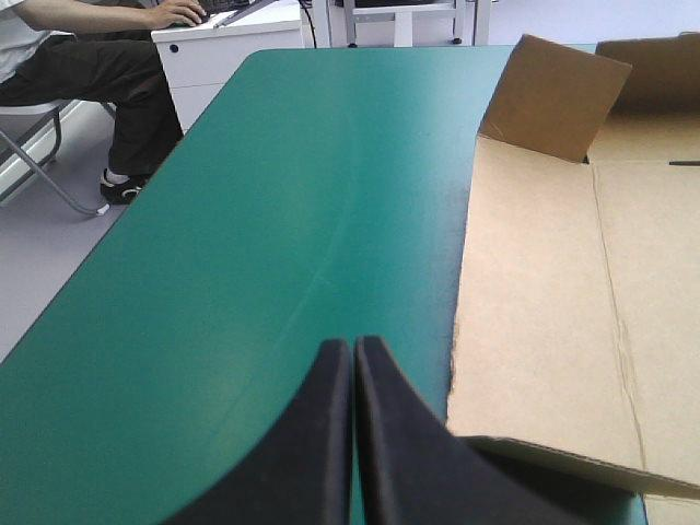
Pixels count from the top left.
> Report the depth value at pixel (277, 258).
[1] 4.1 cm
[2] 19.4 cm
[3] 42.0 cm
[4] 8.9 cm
[3]
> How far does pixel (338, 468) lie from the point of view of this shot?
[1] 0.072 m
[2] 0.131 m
[1]
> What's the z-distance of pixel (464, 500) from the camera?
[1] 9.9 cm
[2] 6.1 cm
[2]
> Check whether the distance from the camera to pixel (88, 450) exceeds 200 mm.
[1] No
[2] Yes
[2]
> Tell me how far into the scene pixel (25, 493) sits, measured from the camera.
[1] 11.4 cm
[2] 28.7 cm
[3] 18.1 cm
[2]
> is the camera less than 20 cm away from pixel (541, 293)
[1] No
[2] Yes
[1]
